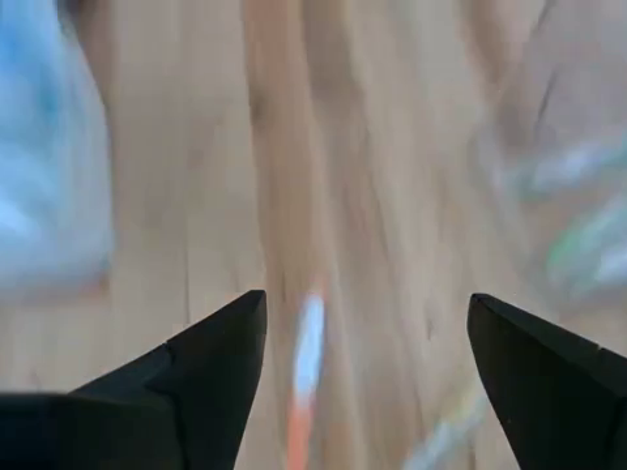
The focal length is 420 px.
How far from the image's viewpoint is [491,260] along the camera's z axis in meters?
0.27

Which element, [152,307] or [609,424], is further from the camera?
[152,307]

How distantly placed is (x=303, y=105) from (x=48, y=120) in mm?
159

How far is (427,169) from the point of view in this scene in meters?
0.29

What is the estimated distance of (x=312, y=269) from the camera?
0.856 ft

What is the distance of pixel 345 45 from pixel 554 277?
0.23 metres

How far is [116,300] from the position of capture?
9.61 inches

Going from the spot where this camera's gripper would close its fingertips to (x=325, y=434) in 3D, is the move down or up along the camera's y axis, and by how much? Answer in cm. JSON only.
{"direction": "down", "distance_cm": 9.0}

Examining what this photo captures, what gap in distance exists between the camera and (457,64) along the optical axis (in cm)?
32.9

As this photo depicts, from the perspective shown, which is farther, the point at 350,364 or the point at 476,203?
the point at 476,203

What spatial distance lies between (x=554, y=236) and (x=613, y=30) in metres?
0.22

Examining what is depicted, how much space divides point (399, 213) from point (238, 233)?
10.5cm

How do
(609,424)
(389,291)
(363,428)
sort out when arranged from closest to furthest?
(609,424) → (363,428) → (389,291)

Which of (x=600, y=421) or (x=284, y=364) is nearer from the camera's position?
(x=600, y=421)

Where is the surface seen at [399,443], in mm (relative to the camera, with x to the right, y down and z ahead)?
(47, 115, 230)

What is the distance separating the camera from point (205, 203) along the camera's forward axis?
27.0 cm

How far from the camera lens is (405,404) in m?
0.24

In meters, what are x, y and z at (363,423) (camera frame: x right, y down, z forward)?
(0.028, 0.105, 0.232)

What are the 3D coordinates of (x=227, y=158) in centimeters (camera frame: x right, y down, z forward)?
(-5.6, -5.1, 28.3)

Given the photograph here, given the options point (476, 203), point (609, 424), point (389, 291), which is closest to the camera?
point (609, 424)

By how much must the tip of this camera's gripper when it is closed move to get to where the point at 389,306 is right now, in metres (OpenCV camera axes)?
(0.032, 0.025, 0.148)

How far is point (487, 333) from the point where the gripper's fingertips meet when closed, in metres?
0.03

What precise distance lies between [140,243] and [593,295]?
292 millimetres

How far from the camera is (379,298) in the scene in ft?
0.85

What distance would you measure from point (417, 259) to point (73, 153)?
0.22 meters

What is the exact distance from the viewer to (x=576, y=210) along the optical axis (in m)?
0.29

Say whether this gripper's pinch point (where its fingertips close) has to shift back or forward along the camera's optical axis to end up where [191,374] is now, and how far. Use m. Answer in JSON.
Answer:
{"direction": "back", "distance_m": 0.045}
